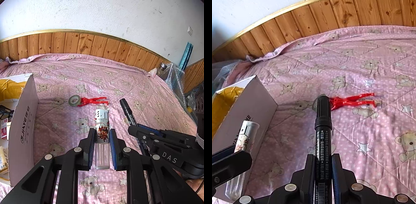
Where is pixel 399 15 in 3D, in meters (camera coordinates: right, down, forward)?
(0.334, -0.362, 0.451)

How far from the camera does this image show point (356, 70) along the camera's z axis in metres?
0.43

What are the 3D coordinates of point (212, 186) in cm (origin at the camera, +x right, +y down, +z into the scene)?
(-8.0, 6.1, 8.0)

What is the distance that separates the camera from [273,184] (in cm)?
25.9

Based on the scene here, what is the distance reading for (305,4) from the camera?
0.55 metres

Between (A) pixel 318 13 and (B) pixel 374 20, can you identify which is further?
(A) pixel 318 13

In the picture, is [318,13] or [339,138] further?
[318,13]

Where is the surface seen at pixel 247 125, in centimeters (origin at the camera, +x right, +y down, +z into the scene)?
(-6.4, 2.1, 13.1)

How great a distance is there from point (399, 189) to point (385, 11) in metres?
0.60

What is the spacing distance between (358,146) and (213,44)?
1.12 meters

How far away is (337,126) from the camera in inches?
12.17

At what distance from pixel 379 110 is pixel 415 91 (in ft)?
0.35

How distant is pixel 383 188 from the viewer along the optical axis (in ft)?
0.60

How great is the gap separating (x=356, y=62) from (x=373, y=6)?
27.8cm

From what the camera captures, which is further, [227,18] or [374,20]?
[227,18]

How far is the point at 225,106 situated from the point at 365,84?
18.98 inches

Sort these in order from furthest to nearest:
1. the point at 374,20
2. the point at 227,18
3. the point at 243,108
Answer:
the point at 227,18 → the point at 374,20 → the point at 243,108

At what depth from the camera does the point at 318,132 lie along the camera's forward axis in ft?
0.42

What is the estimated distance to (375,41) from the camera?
52.4 cm

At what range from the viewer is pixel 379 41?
0.52m

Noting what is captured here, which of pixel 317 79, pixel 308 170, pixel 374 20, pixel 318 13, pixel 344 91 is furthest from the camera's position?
pixel 318 13

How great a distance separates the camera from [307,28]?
2.071 ft

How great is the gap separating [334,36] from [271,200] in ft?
2.12
